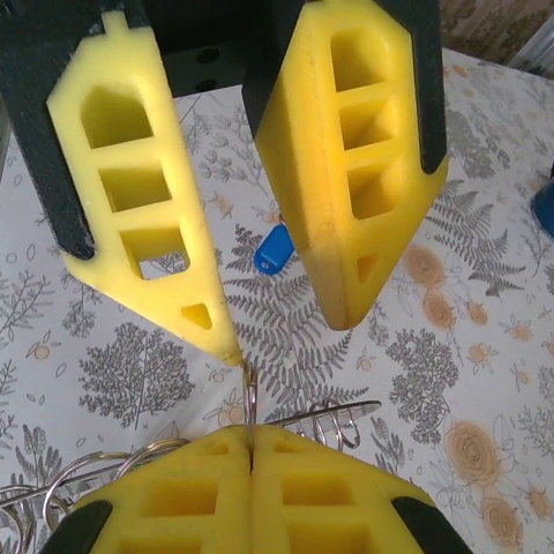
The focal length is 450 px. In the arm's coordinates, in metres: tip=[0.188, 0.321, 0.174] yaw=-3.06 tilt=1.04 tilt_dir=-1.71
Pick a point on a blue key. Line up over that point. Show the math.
Blue key: at (274, 248)
Where the gripper would land: (140, 514)
Error right in the picture: about 0.076 m
Error up in the picture: about 0.169 m
Picture right, in the arm's axes = (cos(yaw), sin(yaw)) = (cos(-3.06), sin(-3.06)) = (-0.997, -0.082)
Picture up, in the arm's axes = (-sin(yaw), cos(yaw)) = (0.082, -0.997)
Move = error right * picture right + error up * picture up = 0.076 * (-0.997, -0.082) + 0.169 * (0.082, -0.997) = (-0.062, -0.175) m
Target = tip + move = (0.188, 0.321) + (-0.062, -0.175) = (0.126, 0.146) m
Length of the move = sqrt((-0.062)^2 + (-0.175)^2) = 0.186 m
Lined up before moving (within 0.02 m)? 0.186 >= 0.02, so no
